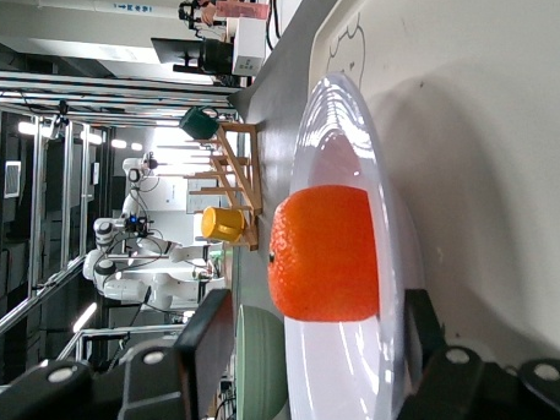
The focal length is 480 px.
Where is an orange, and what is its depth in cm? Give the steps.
Location: (322, 241)
Opposite edges: (323, 186), (323, 321)
Apparent size = 321 − 186 = 135 px
Actual size ≈ 6.3 cm
Distance = focal length × actual size ÷ apparent size = 480 × 6.3 ÷ 135 = 22.4 cm
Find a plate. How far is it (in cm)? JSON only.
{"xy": [347, 366], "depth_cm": 28.3}
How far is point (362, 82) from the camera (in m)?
0.313
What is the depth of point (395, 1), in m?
0.259
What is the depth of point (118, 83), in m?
1.390
